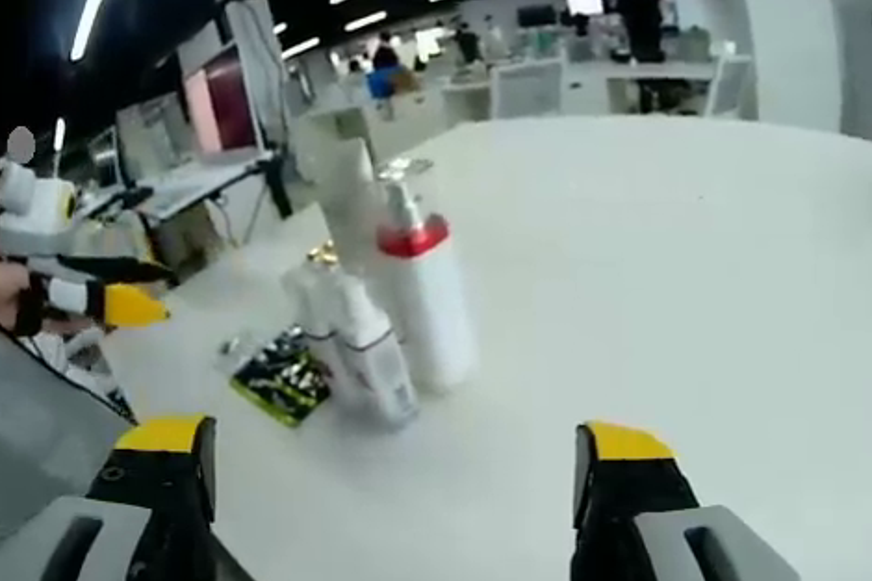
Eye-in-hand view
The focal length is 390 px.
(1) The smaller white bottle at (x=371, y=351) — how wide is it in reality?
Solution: 3.3 cm.
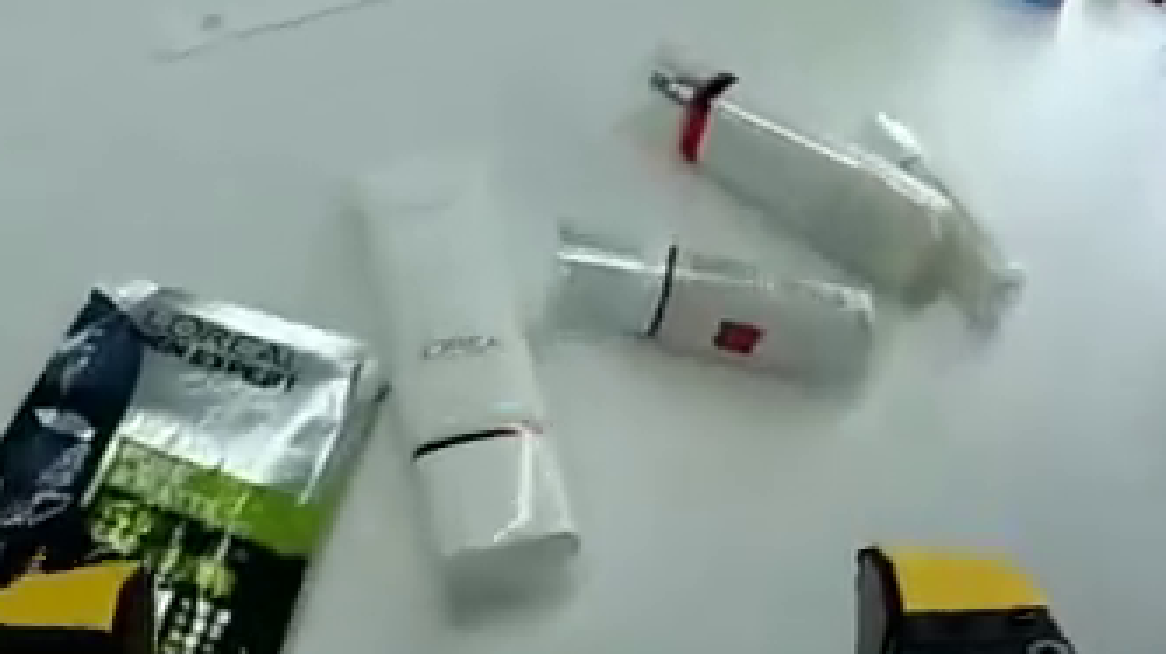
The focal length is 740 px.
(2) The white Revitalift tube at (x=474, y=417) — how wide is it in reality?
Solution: 4.0 cm.
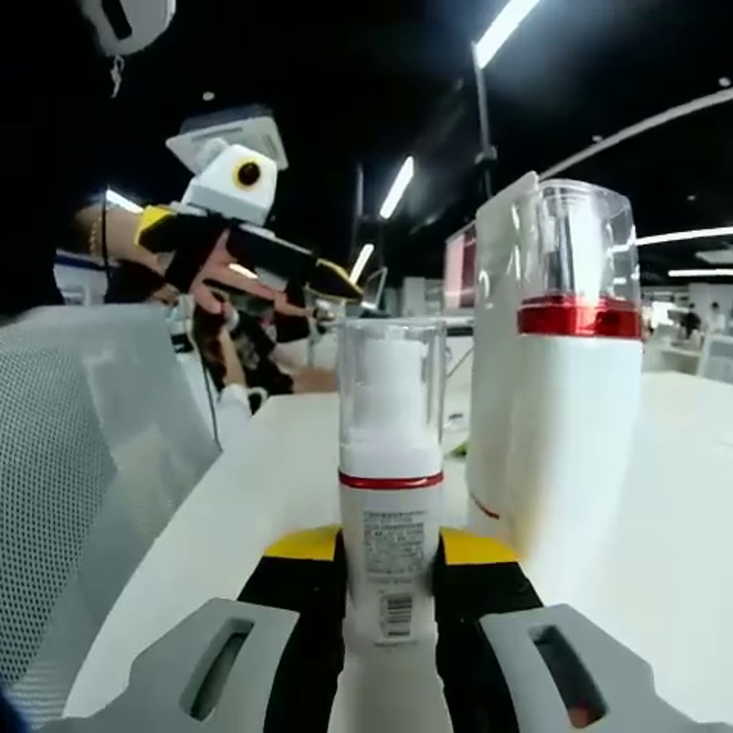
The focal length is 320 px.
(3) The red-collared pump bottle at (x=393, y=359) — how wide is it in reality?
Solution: 2.7 cm.
